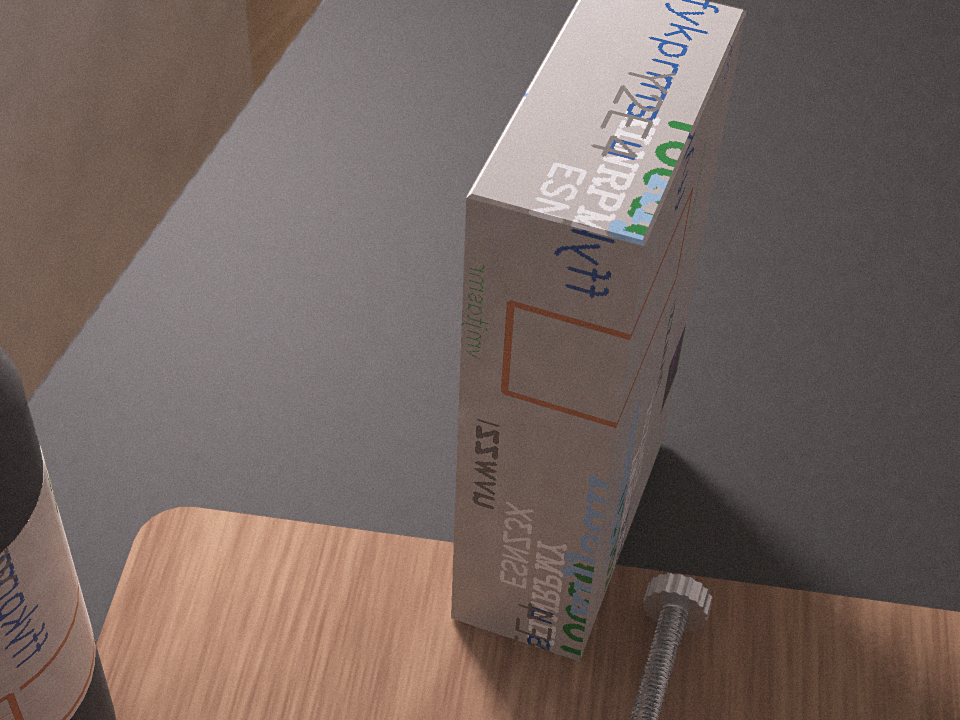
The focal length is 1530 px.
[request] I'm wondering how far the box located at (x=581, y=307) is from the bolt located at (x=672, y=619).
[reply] roughly 5 inches
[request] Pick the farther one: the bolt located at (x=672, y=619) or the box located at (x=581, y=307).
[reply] Looks like the bolt.
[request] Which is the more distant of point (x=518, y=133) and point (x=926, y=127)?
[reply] Looks like point (x=926, y=127).
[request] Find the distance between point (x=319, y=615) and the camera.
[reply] Its depth is about 18 inches.
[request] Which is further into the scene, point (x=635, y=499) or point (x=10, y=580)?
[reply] Probably point (x=635, y=499).
